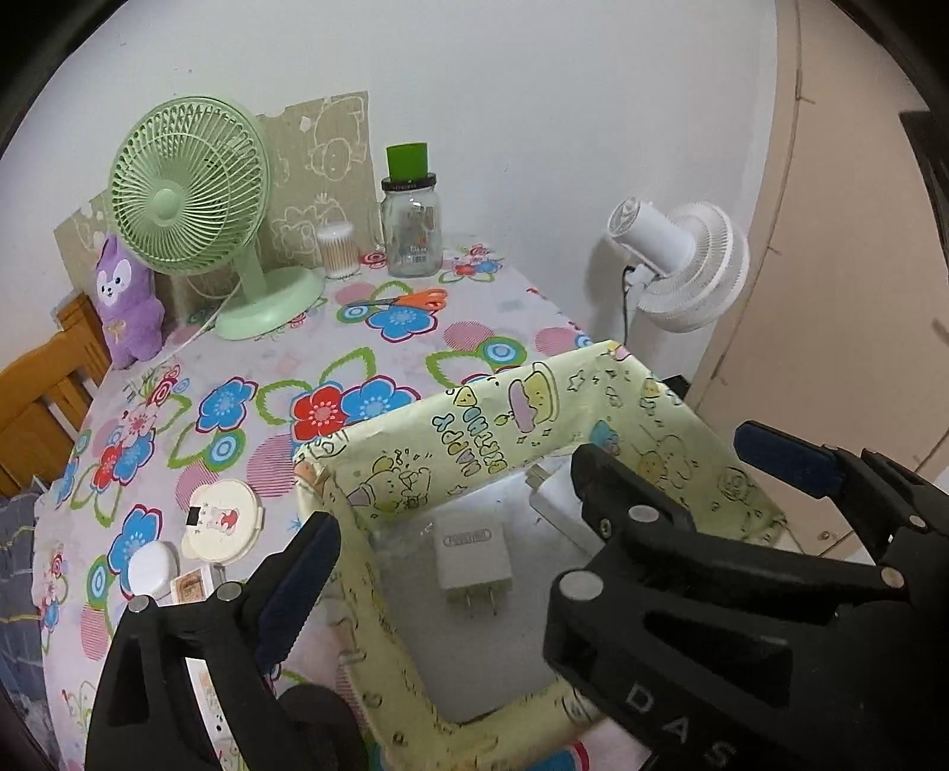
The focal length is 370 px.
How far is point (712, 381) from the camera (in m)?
1.132
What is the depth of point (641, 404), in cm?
20.6
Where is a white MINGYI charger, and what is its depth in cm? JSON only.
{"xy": [473, 560], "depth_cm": 18.6}
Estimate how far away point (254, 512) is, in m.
0.226
